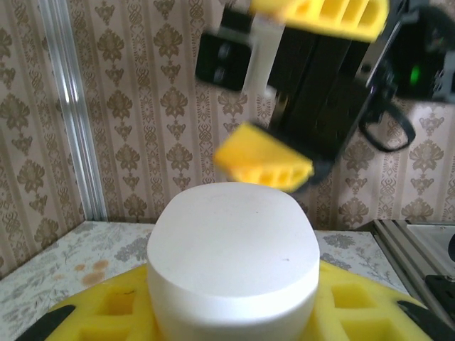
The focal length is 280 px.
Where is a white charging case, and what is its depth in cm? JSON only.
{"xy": [232, 248], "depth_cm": 5.6}
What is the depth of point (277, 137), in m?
0.19
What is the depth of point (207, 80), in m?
0.22
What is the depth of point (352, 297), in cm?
6.7
